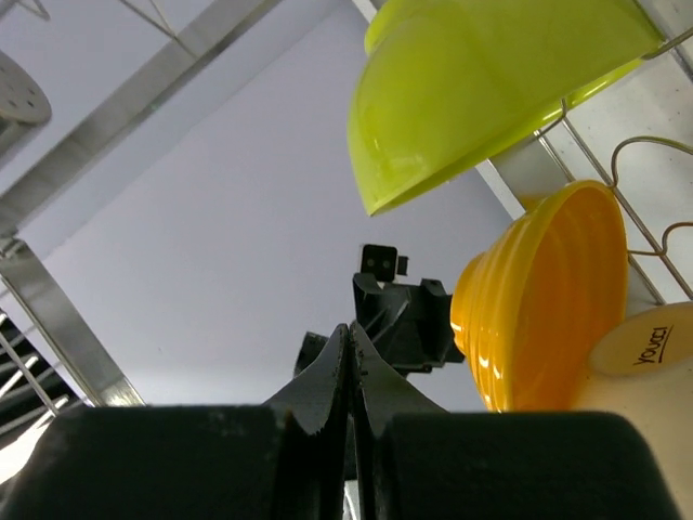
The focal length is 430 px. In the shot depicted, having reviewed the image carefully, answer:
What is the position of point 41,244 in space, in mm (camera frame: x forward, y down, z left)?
(807, -43, 602)

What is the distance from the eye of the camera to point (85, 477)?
0.030 metres

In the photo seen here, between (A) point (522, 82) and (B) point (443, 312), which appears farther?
(B) point (443, 312)

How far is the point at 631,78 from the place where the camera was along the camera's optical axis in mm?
216

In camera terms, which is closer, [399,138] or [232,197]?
[399,138]

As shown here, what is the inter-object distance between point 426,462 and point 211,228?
813 millimetres

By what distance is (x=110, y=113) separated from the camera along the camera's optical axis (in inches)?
10.41

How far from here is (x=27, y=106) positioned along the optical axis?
0.252 m

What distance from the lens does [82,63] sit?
462 mm

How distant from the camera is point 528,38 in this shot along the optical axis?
12.3cm

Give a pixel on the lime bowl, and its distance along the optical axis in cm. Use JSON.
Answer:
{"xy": [478, 98], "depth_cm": 12.6}

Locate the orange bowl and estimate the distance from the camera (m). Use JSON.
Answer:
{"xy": [541, 304], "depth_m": 0.226}

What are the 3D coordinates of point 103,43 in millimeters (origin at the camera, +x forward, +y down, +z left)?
(459, -243, 275)

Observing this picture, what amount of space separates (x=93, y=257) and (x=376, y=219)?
0.562 meters

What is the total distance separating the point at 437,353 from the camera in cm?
38.4

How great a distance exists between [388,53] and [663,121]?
0.537ft

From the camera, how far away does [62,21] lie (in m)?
0.404

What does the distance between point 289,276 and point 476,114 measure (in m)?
0.687

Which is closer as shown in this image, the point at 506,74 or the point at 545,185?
the point at 506,74
